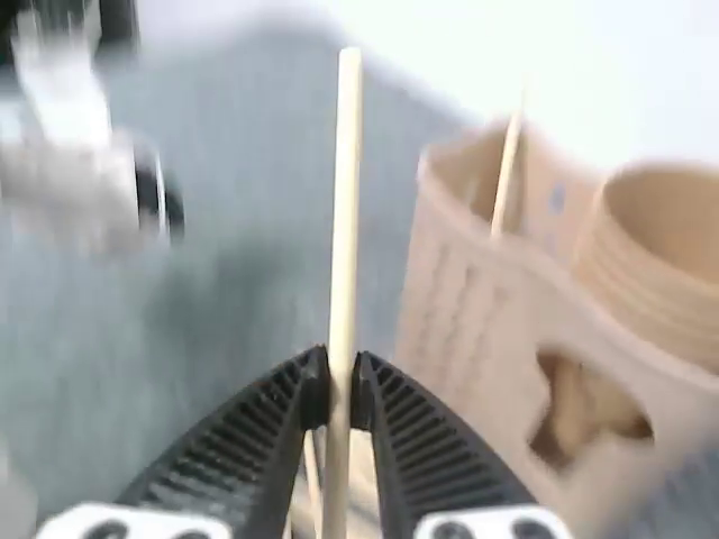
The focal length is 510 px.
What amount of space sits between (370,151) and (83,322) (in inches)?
12.33

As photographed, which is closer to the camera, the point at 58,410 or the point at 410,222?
the point at 58,410

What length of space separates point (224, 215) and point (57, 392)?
190 mm

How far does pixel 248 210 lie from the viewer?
0.450m

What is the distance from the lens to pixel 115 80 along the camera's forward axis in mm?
634

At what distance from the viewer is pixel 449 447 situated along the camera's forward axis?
0.317 feet

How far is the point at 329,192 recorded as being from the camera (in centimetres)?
47.4

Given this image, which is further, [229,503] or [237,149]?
[237,149]

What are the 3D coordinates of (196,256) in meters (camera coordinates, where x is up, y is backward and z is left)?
(0.007, -0.408, 0.127)

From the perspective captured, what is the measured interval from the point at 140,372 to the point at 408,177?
30.1 centimetres

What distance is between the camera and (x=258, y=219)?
442mm

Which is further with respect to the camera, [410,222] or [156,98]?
[156,98]

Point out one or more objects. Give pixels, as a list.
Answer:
- basket (483, 292)

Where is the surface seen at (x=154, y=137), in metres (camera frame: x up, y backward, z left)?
(0.133, -0.534, 0.208)

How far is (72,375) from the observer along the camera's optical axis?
1.073 feet

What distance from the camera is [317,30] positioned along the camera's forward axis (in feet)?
2.496

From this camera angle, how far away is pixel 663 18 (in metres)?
0.398

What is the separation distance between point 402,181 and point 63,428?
1.127 ft
